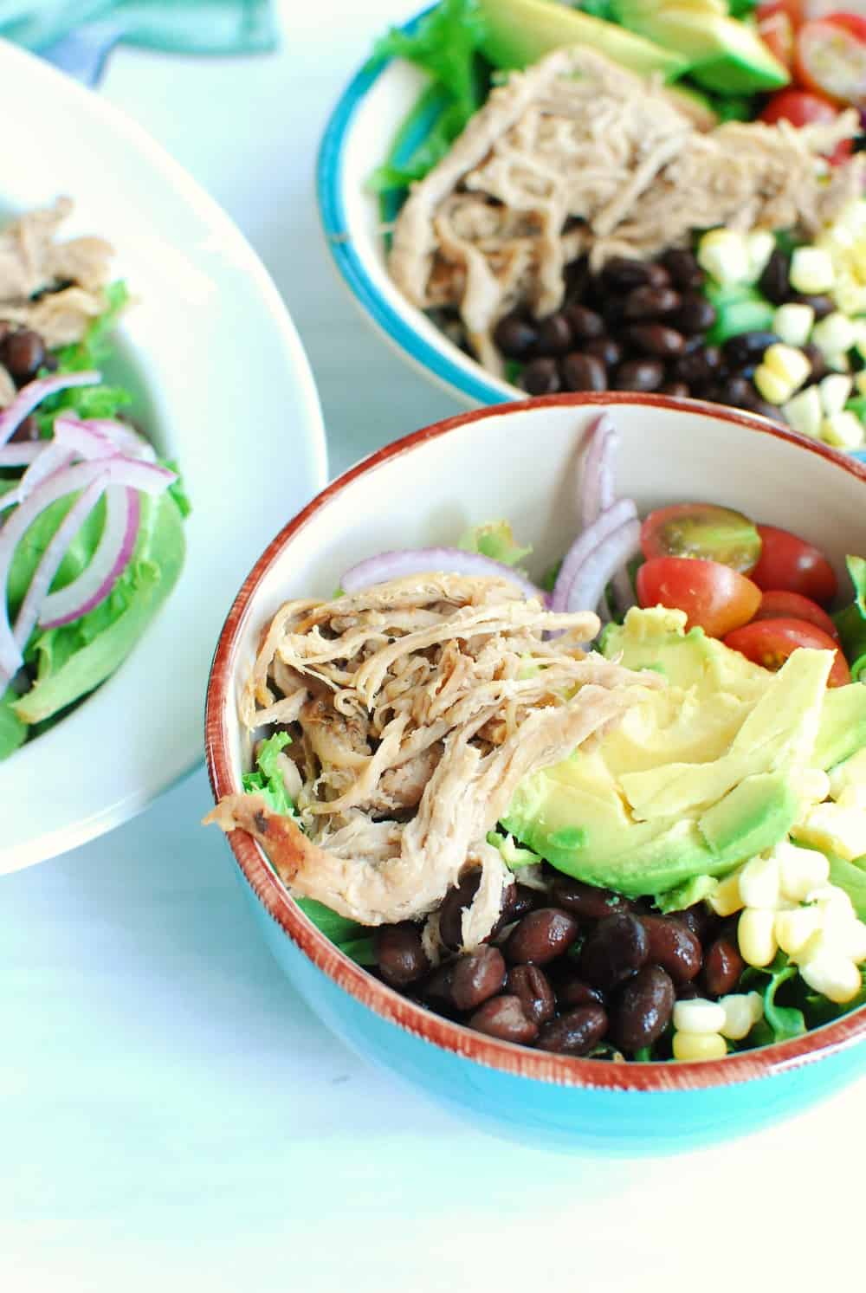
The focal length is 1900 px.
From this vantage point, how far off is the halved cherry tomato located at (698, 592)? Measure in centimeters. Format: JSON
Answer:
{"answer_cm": 35.8}
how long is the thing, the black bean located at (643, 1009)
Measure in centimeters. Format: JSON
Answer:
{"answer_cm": 1.5}
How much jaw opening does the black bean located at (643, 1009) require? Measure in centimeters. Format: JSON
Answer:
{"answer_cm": 0.9}
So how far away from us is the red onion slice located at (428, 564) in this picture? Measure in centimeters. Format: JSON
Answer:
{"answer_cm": 35.9}
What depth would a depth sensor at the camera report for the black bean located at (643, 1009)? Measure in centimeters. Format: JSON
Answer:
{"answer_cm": 31.3}
